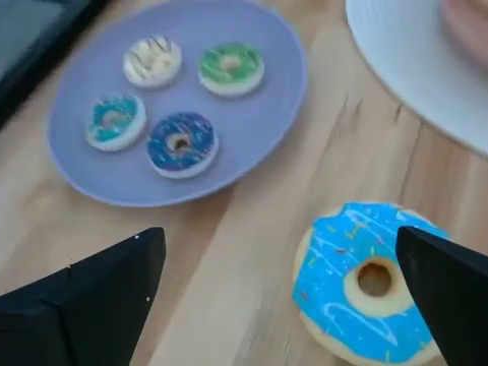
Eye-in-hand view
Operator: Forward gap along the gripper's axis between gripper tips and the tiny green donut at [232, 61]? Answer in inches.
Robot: 6.2 inches or so.
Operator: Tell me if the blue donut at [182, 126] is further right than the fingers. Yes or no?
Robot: no
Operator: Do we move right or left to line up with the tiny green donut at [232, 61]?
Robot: From what I can see, left.
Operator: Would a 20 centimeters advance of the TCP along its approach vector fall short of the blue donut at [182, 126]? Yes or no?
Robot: no
